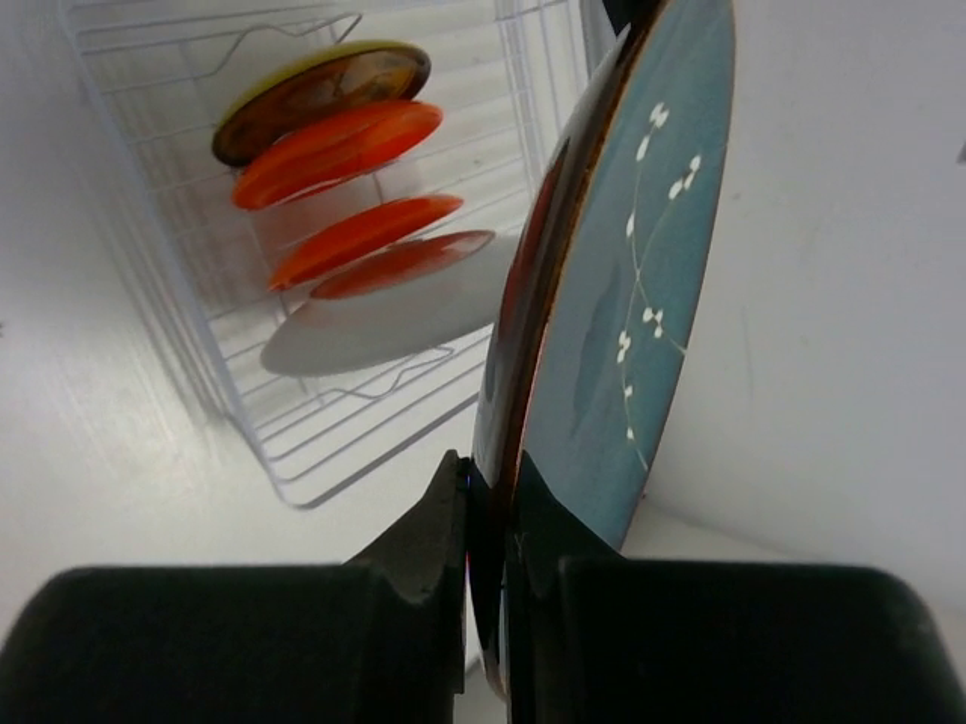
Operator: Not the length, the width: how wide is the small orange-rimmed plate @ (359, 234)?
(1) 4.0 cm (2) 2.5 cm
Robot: 2
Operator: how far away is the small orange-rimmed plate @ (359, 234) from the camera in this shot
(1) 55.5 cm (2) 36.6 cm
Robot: 2
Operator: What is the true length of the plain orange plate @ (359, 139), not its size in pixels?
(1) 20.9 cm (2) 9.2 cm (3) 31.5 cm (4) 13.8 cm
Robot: 4
